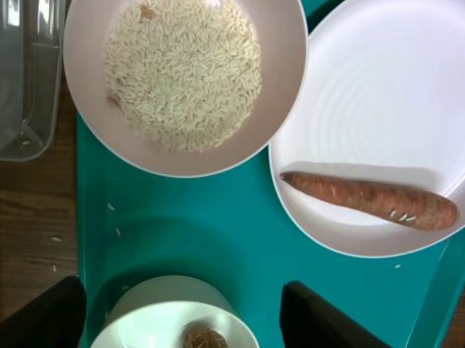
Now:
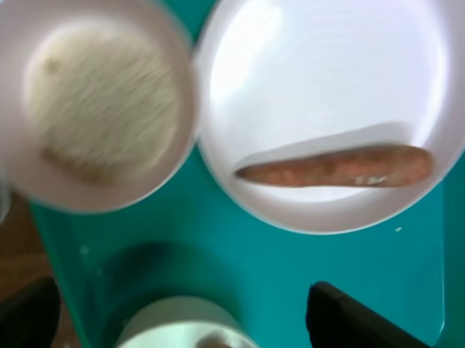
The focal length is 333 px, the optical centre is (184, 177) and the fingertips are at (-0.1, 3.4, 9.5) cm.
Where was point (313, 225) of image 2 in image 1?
[334, 242]
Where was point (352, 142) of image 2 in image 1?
[393, 177]
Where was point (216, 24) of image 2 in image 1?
[326, 23]
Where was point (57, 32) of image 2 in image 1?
out of view
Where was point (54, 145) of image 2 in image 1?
[127, 92]
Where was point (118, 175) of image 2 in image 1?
[182, 143]
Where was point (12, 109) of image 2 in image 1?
[98, 44]
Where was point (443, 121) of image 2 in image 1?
out of view
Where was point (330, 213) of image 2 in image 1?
[352, 236]
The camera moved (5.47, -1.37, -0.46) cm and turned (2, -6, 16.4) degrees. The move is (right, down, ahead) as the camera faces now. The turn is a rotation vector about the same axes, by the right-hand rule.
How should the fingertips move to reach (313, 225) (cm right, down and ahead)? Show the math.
In image 1: (334, 242)
Lens distortion: small
With the camera's turn undone = (334, 242) rotated by (-2, 6, -16.4) degrees = (394, 205)
Shift in x = 394 − 313 = 81 px
Pixels from centre = 394 − 184 = 210 px
Depth = (focal length × move right − pixels from centre × move ahead) / shift = (333 × 5.47 − 210 × (-0.46)) / 81 = (1821.51 − (-96.6)) / 81 = 1918.11 / 81 = 23.7 cm
Right of the camera = (x − centre x) × depth / focal length = (313 − 184) × 23.7 / 333 = 9.2 cm
Down from the camera = (y − centre y) × depth / focal length = (225 − 177) × 23.7 / 333 = 3.4 cm
Offset = (right, down, depth) − fingertips = (9.2, 3.4, 23.7) − (-0.1, 3.4, 9.5) = (9.3, 0.0, 14.2) cm
Between the fingers? no
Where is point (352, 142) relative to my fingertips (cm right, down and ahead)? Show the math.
In image 1: (393, 177)
Lens distortion: small
With the camera's turn undone = (393, 177) rotated by (-2, 6, -16.4) degrees = (436, 120)
Shift in x = 436 − 352 = 84 px
Pixels from centre = 436 − 184 = 252 px
Depth = (focal length × move right − pixels from centre × move ahead) / shift = (333 × 5.47 − 252 × (-0.46)) / 84 = (1821.51 − (-115.92)) / 84 = 1937.43 / 84 = 23.1 cm
Right of the camera ≈ 11.8 cm
Down from the camera ≈ -2.5 cm
Offset = (right, down, depth) − fingertips = (11.8, -2.5, 23.1) − (-0.1, 3.4, 9.5) = (11.9, -5.9, 13.6) cm
Between the fingers? no
